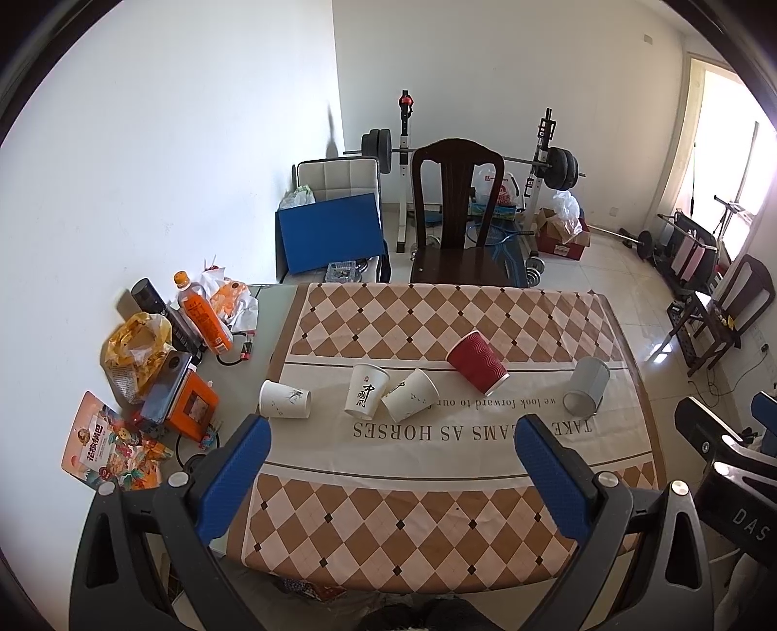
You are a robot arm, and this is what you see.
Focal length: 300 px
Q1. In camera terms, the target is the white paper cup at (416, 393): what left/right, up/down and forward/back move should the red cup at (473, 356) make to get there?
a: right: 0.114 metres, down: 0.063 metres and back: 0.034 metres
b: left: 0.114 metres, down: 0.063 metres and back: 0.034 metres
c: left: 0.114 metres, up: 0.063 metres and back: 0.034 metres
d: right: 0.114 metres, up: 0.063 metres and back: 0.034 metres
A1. b

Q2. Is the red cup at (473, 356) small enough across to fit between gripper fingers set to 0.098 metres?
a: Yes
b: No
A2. a

